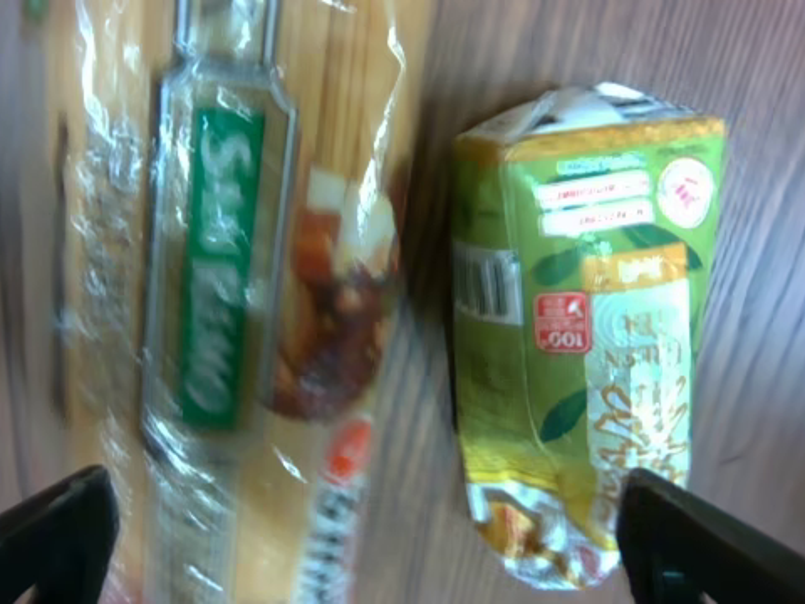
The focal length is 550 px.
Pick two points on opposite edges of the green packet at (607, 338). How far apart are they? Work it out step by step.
Real size ≈ 5.9 cm
Edge pixels: (454, 325), (698, 346)
Apparent size = √((698 - 454)² + (346 - 325)²) = 245 px
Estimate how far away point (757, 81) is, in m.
0.163
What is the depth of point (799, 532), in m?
0.229
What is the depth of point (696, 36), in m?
0.155
